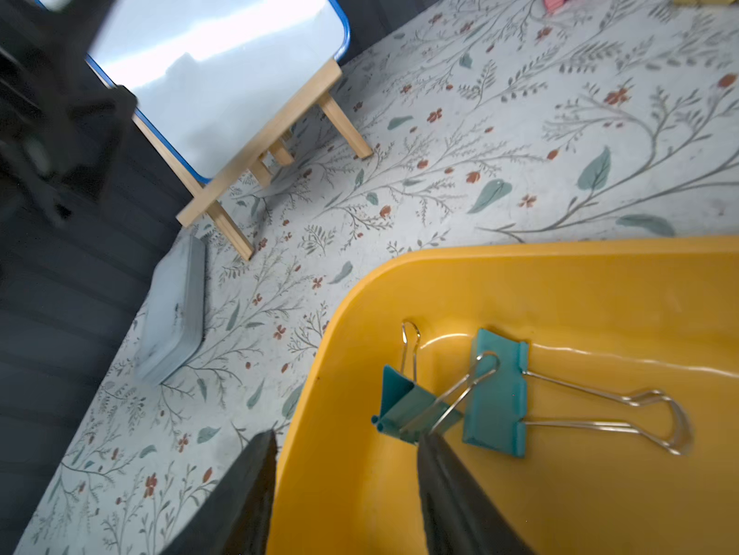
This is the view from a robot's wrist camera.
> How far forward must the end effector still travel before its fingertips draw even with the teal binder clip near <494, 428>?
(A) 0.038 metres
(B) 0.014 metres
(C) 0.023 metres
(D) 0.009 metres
A
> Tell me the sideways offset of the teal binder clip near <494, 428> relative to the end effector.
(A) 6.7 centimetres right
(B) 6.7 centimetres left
A
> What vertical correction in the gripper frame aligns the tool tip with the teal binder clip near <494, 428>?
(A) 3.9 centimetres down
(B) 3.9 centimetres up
A
